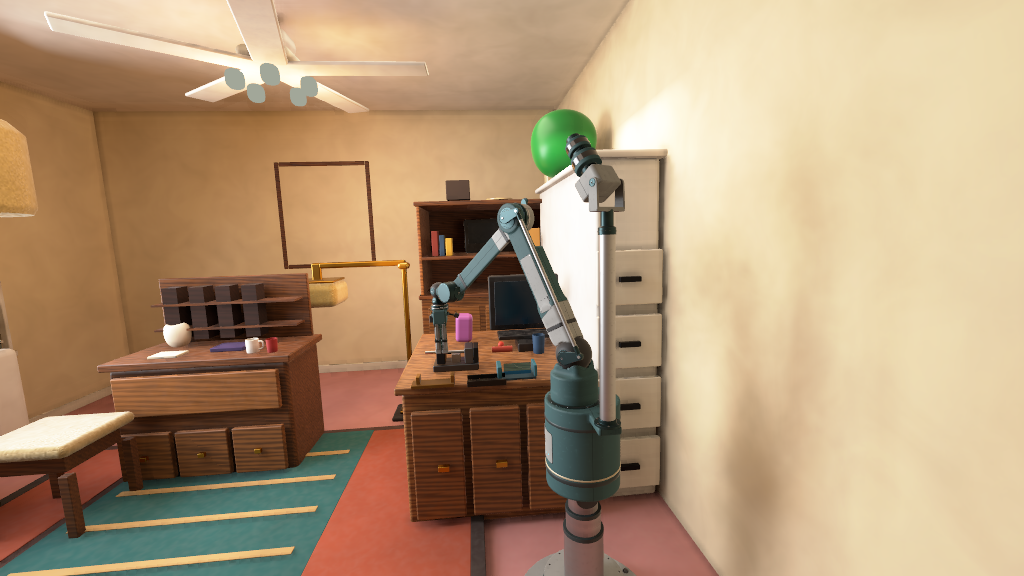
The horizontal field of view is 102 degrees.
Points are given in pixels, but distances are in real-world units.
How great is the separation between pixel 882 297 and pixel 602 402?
806 mm

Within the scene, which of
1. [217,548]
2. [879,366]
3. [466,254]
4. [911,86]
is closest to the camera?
[911,86]

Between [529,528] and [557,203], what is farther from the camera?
[557,203]

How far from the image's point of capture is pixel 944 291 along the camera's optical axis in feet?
3.060

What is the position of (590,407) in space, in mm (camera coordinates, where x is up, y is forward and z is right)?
(-437, 1524, 287)

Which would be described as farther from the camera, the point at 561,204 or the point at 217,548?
the point at 561,204

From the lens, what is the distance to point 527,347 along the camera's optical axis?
8.897ft

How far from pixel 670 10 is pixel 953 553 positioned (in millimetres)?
2325

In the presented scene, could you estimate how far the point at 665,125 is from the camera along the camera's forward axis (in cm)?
221.1

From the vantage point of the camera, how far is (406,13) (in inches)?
105.78

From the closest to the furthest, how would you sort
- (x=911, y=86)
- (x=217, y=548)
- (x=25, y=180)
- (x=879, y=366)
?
(x=911, y=86)
(x=879, y=366)
(x=217, y=548)
(x=25, y=180)

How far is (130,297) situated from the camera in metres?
4.684

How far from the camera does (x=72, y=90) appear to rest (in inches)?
150.14

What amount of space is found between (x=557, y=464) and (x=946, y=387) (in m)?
1.105

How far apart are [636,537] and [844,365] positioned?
1453 millimetres

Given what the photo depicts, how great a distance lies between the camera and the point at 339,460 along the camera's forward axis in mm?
2913

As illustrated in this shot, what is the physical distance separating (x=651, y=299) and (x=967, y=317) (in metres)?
1.414

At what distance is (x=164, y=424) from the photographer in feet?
8.935

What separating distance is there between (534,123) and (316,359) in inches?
136.28

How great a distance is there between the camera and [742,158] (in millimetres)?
1601

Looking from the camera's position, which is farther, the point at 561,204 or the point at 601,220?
the point at 561,204

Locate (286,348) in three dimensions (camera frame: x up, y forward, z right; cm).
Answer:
(-41.9, 288.5, -156.3)

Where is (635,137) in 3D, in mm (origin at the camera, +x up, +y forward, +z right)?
(945, 2613, 775)
